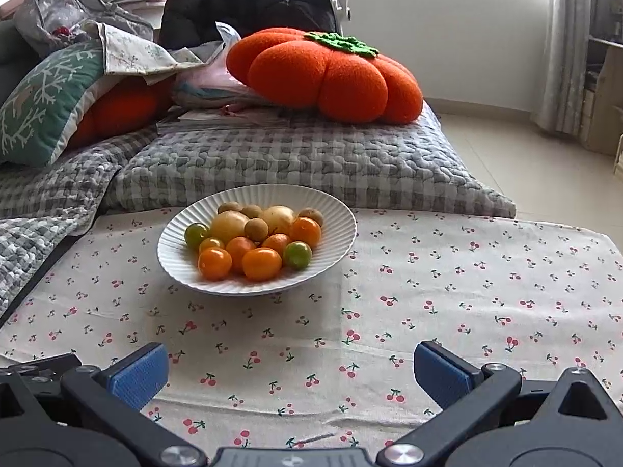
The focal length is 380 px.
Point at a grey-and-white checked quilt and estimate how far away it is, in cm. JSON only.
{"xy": [394, 167], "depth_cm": 49.0}
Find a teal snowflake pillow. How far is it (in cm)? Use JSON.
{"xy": [29, 132], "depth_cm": 52.7}
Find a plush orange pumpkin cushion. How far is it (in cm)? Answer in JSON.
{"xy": [337, 75], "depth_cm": 53.5}
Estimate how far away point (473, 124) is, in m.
1.995
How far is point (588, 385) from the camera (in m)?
0.065
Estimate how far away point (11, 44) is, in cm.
74.1
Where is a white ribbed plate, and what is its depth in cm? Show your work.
Position in the image: (176, 258)
Endpoints: (157, 252), (356, 227)
Apparent size = sqrt((356 - 157)**2 + (252 - 227)**2) = 201 px
True size ~ 21.0 cm
Distance = focal length * true size / apparent size = 380 * 21.0 / 201 = 39.7 cm
